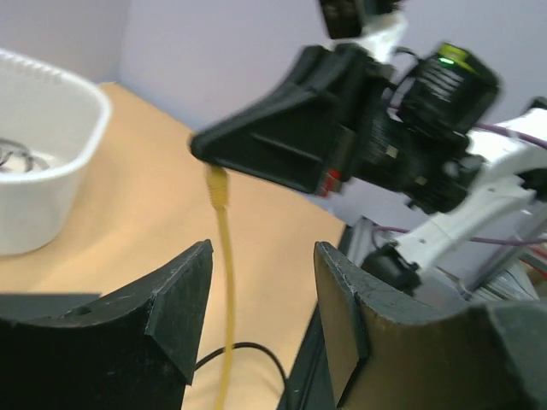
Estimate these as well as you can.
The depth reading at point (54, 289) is 39.6cm.
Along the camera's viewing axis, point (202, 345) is 42.3cm out.
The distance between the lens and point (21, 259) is 40.7cm.
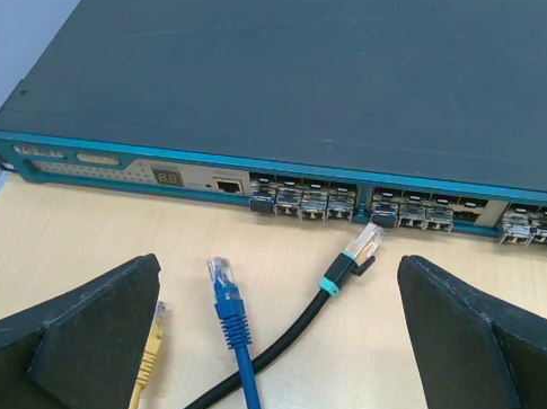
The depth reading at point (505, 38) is 26.1cm.
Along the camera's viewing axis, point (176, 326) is 22.3cm out.
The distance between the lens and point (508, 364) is 7.4cm.
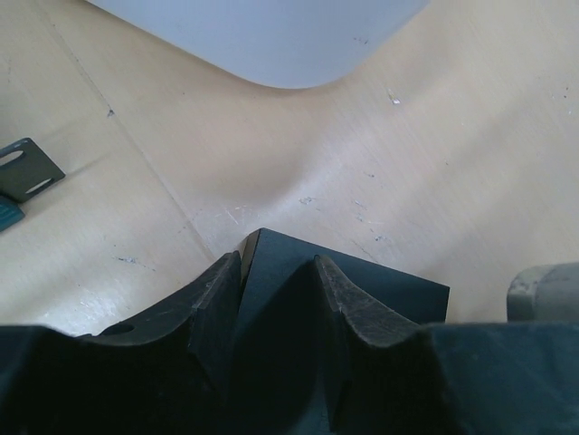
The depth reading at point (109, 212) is 14.9cm.
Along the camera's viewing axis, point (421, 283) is 16.9cm out.
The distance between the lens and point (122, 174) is 15.2cm.
